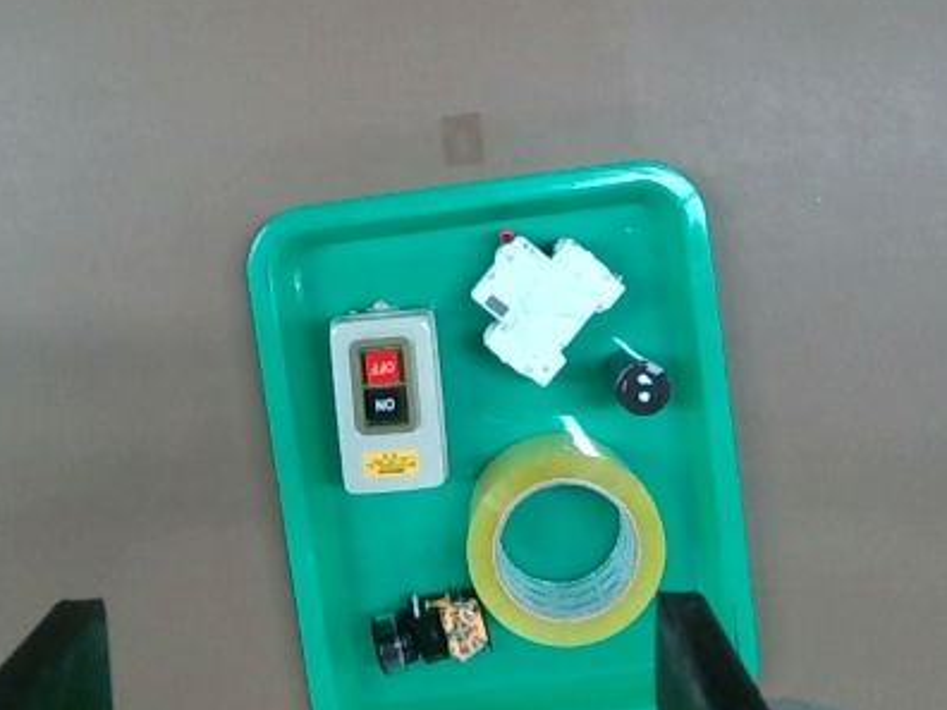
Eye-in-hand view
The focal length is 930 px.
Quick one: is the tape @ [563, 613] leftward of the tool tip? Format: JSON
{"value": false}
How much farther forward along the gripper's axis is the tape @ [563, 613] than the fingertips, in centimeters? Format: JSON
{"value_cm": 34.4}
